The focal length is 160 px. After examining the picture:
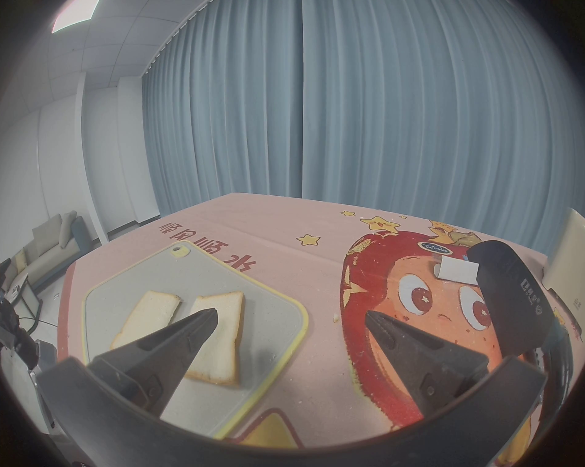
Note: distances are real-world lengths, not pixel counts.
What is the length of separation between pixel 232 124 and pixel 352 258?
1343mm

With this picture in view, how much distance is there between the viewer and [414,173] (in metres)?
0.65

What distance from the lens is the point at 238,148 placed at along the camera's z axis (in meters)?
1.13

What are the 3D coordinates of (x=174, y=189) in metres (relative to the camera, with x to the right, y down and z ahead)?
(-1.610, -0.606, 1.835)

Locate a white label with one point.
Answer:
[458,270]

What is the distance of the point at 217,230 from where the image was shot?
29.0cm

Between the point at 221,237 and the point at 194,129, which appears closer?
the point at 221,237

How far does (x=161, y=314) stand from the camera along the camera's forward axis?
109mm

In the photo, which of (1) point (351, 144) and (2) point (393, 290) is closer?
(2) point (393, 290)

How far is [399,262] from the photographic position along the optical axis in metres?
0.19

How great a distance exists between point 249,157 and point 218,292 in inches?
45.57

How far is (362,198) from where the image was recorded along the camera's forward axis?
2.815ft

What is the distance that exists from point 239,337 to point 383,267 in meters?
0.18

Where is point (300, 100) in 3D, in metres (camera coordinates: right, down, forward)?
(0.048, -0.773, 0.758)

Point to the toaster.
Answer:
(568, 263)

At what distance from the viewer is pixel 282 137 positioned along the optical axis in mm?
890

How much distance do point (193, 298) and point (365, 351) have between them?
164 millimetres

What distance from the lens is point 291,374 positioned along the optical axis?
0.09m

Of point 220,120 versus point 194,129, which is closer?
point 220,120
